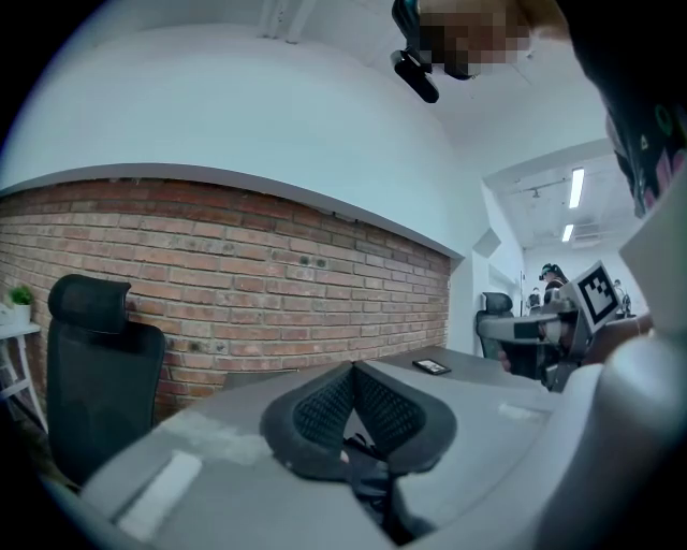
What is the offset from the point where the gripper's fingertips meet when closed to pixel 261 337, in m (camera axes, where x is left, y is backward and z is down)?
(0.310, -0.413, 0.169)

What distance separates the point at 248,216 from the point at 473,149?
1.803 metres

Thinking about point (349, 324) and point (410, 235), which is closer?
point (349, 324)

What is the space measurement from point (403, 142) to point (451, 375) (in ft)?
4.140

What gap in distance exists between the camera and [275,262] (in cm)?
56.6

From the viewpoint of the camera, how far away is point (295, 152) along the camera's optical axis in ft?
1.572

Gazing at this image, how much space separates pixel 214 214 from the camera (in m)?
0.463

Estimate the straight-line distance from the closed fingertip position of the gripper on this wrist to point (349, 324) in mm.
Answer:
610

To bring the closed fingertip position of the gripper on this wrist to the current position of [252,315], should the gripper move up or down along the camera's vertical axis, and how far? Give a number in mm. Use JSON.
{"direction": "down", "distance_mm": 85}

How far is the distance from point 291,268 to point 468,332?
1202 millimetres

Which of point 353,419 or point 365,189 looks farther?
point 365,189

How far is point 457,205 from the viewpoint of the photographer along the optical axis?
3.400 feet

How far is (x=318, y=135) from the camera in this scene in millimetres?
521

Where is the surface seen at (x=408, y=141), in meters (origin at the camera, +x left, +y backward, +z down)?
(-0.396, -0.804, -0.850)

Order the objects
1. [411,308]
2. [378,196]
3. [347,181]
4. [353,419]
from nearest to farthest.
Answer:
[353,419] < [347,181] < [378,196] < [411,308]

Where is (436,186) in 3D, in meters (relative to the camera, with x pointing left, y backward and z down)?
(-0.594, -0.897, -0.588)

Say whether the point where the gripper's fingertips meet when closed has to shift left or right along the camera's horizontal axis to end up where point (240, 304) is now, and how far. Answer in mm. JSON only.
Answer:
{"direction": "left", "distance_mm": 370}

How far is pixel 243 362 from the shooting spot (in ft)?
1.575

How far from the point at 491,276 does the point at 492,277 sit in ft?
0.176

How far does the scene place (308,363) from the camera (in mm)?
596

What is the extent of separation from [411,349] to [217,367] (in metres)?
0.972

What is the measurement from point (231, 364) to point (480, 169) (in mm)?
1977

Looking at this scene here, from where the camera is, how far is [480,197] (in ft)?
3.126

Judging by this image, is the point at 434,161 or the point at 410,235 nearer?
the point at 410,235

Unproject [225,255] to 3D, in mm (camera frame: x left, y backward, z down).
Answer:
(413, -483, -73)

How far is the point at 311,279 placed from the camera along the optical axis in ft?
2.069

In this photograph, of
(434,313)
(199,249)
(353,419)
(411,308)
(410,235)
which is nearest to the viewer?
(353,419)
